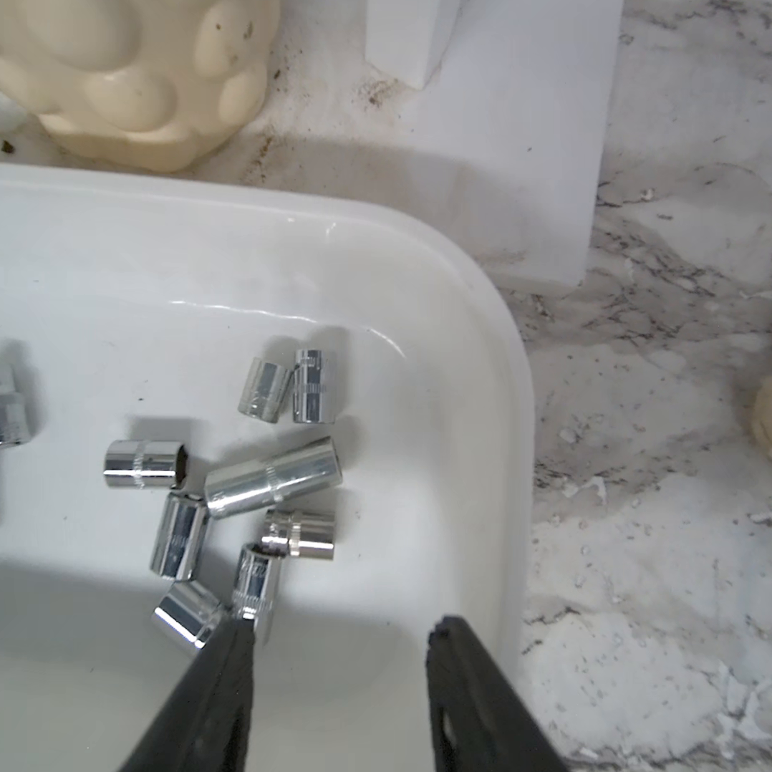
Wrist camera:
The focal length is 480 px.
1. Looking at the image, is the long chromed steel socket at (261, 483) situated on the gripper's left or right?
Left.
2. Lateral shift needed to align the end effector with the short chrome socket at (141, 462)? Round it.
7 cm left.
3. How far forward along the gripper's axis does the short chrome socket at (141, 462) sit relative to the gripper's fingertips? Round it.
8 cm.
